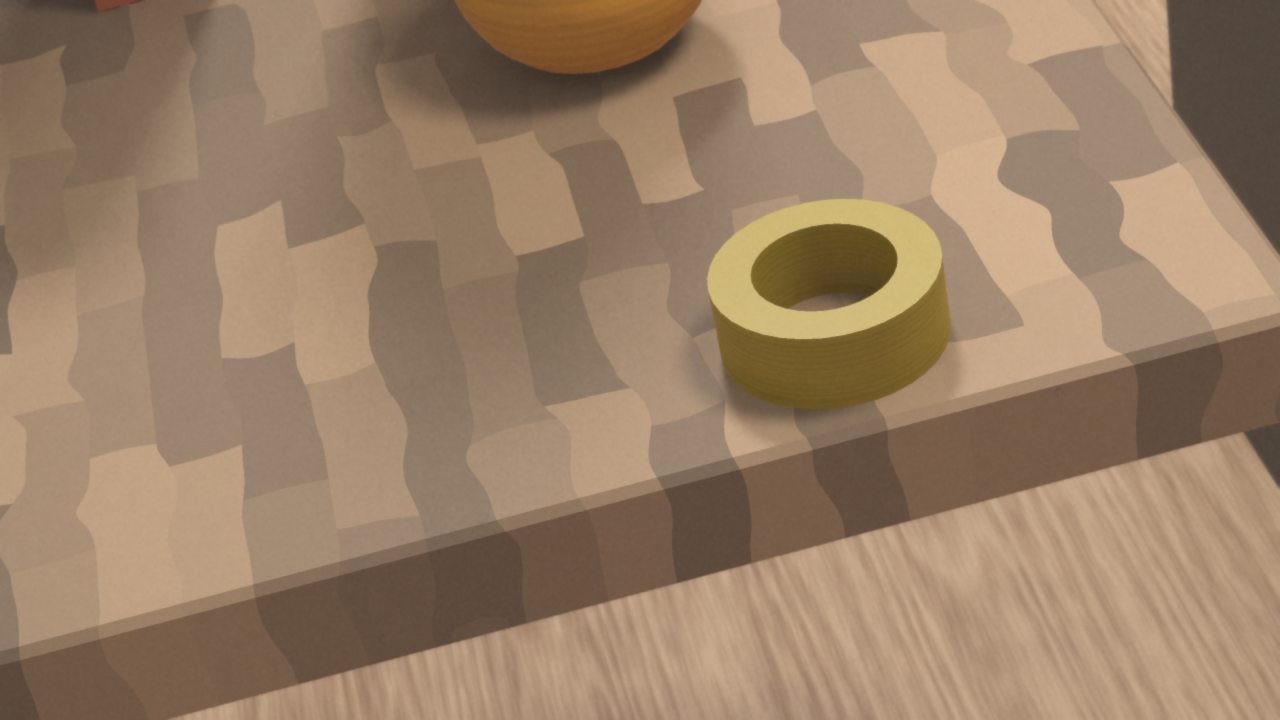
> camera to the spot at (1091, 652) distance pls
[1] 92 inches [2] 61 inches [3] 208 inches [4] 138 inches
[2] 61 inches
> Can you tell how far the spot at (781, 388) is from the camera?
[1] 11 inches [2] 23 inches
[2] 23 inches
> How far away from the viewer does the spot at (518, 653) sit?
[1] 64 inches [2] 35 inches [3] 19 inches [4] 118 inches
[1] 64 inches
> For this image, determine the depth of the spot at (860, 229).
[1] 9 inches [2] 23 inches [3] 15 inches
[2] 23 inches
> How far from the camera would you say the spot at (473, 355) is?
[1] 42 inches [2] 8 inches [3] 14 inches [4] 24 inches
[4] 24 inches
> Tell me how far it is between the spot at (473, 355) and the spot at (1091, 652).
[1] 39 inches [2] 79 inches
[1] 39 inches
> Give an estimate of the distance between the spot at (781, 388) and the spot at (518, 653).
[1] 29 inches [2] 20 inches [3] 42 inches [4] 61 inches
[3] 42 inches
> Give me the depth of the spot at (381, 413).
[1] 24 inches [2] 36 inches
[1] 24 inches
